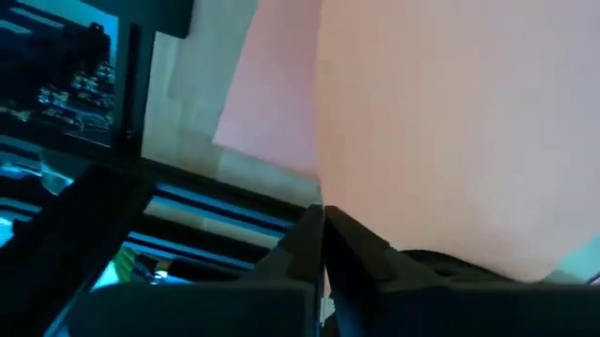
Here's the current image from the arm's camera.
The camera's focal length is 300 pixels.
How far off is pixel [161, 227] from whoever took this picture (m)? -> 0.238 m.
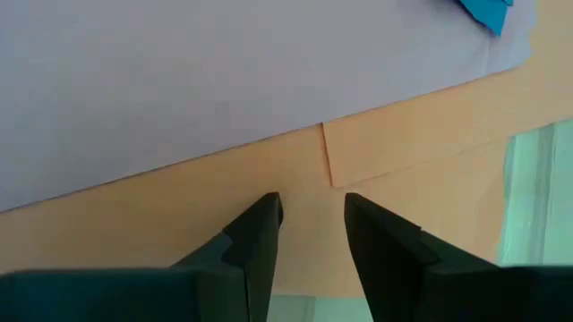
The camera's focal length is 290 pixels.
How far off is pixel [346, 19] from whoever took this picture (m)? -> 0.117 m.
